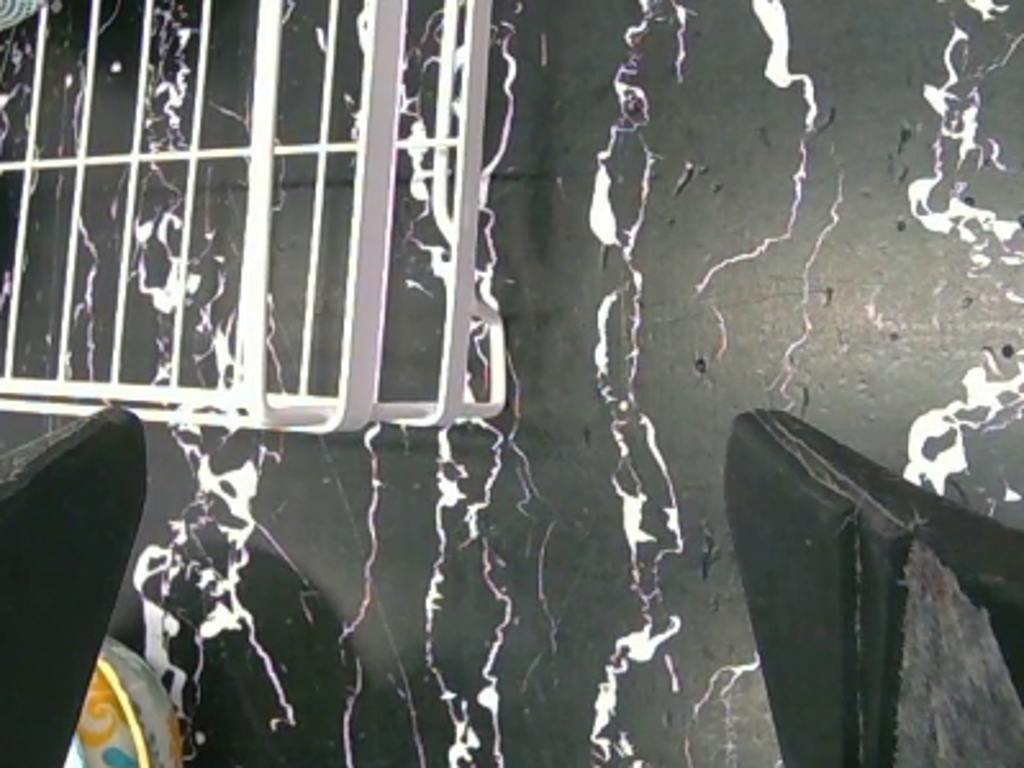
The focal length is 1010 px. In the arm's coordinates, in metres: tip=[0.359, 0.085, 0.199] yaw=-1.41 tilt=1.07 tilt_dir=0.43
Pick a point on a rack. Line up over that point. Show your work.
Rack: pixel (183, 199)
Where the gripper would land: (706, 436)
Error right in the picture ≈ -0.205 m
Error up in the picture ≈ 0.096 m
Picture right, in the arm's axes = (cos(yaw), sin(yaw)) = (cos(-1.41), sin(-1.41)) = (0.160, -0.987)
Picture up, in the arm's axes = (-sin(yaw), cos(yaw)) = (0.987, 0.160)
Move = error right × picture right + error up × picture up = -0.205 × (0.160, -0.987) + 0.096 × (0.987, 0.160) = (0.062, 0.218) m
Goal = tip + move = (0.359, 0.085) + (0.062, 0.218) = (0.421, 0.303) m
Distance to move = √(0.062² + 0.218²) = 0.227 m
Lined up before moving (within 0.02 m)? 0.227 ≥ 0.02, so no
